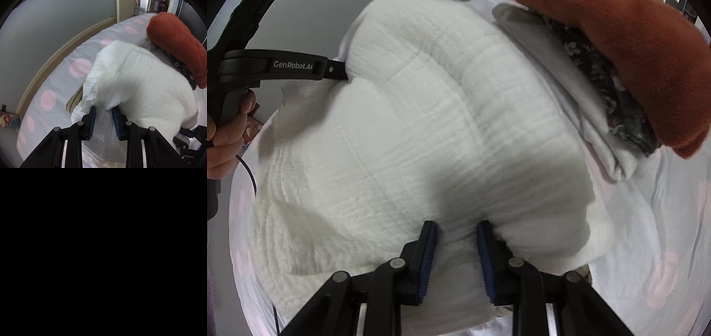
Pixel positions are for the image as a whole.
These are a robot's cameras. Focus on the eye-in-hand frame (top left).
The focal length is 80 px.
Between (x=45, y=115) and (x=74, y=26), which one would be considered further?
(x=74, y=26)

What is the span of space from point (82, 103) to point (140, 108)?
9.1cm

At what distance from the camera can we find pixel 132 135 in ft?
0.19

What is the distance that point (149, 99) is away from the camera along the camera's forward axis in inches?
4.30

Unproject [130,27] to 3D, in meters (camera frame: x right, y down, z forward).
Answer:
(0.141, -0.315, 0.312)

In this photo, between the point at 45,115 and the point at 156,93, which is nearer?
the point at 156,93

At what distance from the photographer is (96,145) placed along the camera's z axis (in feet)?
0.33

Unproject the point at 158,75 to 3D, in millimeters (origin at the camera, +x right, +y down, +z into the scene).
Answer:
(94, -22, 115)

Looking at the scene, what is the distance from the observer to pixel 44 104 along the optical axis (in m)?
0.23

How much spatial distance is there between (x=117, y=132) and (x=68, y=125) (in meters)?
0.18

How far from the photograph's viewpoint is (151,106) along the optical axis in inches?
4.26

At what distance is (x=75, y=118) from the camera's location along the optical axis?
0.410ft

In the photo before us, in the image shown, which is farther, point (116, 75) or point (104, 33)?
point (104, 33)

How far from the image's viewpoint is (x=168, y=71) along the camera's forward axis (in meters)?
0.12

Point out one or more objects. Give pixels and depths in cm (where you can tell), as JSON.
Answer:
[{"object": "rust-orange folded cloth", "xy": [178, 44]}, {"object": "thick white crinkled garment", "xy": [142, 82], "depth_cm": 11.2}, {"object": "bed sheet", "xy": [58, 80], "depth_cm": 25.0}]

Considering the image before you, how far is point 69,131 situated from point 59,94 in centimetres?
20.5

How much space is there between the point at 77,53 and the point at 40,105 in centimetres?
24.5

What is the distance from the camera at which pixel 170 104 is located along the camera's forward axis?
103 millimetres
